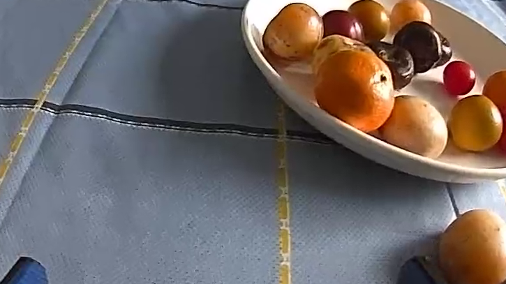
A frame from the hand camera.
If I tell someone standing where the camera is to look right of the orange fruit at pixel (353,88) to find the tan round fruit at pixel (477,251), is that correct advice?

yes

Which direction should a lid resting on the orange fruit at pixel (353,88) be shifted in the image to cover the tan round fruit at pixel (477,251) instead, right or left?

right

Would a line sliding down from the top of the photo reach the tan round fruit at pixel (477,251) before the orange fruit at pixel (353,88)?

no

